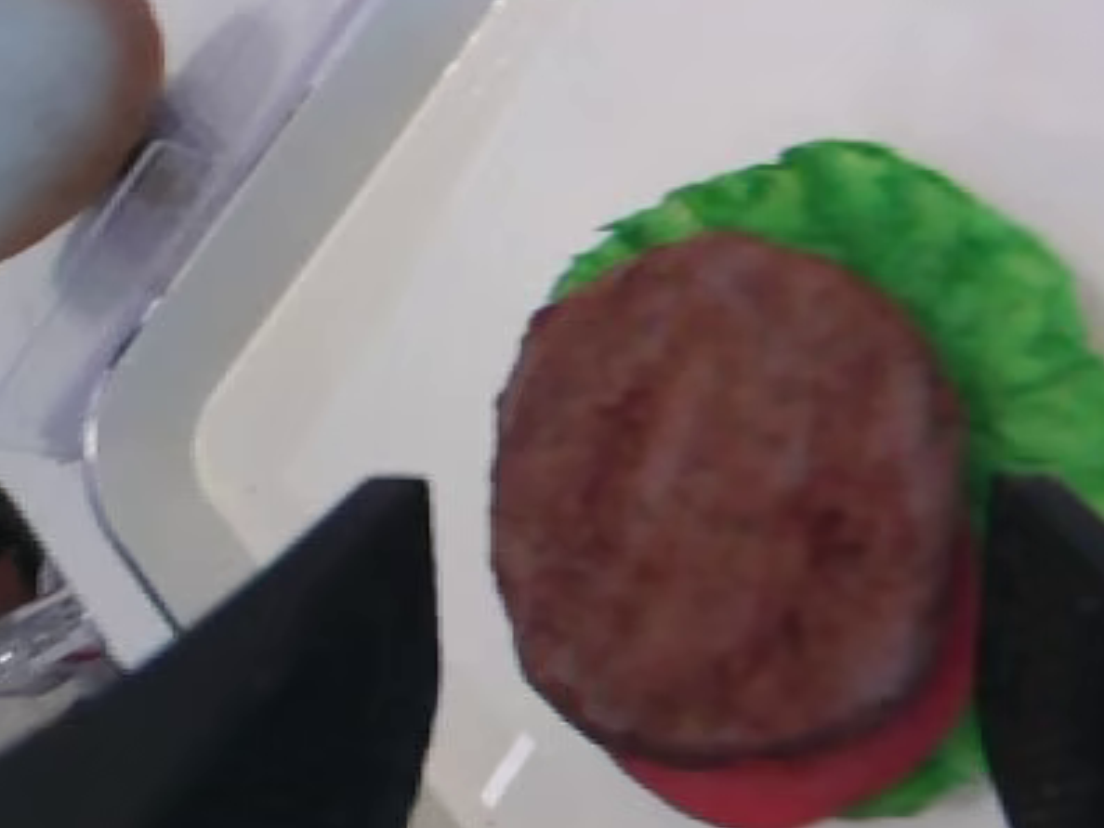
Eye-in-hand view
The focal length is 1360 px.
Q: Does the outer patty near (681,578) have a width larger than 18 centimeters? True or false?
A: False.
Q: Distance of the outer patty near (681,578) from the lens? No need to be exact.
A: I'd say 23 centimeters.
